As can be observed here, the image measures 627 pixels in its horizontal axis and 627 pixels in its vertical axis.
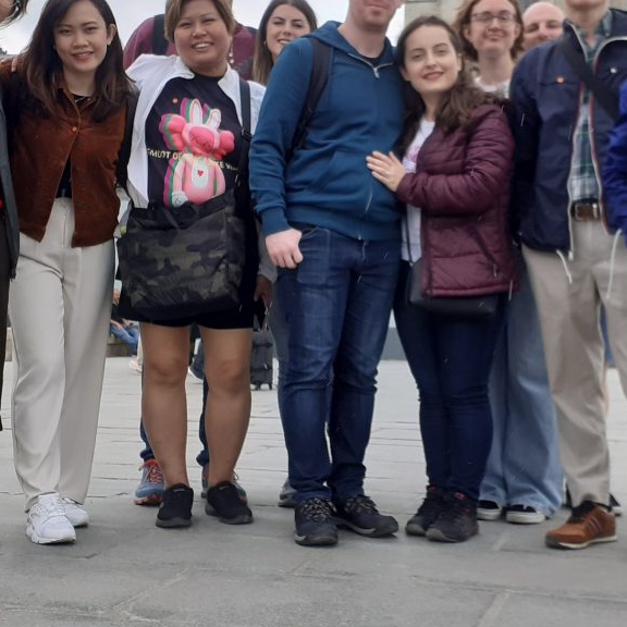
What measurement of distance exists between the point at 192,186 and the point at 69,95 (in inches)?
20.9

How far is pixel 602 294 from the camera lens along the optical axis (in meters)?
4.22

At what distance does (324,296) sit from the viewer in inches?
167

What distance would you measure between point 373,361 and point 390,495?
110 cm

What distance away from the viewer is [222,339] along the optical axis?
4461 millimetres

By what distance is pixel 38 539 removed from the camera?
4.06 meters

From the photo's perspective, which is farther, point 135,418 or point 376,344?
point 135,418

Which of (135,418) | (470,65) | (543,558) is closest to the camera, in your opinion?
(543,558)

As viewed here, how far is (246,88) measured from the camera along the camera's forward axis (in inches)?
180

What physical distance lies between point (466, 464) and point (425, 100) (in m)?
1.34

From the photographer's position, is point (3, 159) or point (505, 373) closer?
point (3, 159)

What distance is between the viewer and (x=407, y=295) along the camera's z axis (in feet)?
14.5

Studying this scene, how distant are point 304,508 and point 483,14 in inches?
86.0

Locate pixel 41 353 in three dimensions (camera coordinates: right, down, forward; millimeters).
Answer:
(-934, 137, 4241)

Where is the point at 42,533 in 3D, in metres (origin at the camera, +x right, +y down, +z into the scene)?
(-0.89, 0.72, 4.05)

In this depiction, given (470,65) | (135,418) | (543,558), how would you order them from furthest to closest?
(135,418) → (470,65) → (543,558)

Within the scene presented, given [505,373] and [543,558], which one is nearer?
[543,558]

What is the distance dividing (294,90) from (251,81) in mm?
922

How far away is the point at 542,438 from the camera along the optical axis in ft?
15.7

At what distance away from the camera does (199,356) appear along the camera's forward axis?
623 cm

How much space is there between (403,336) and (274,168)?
0.78m

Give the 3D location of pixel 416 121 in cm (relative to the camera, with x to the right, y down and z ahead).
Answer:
(38, -70, 441)

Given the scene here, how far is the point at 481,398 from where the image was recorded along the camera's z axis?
4.36 metres
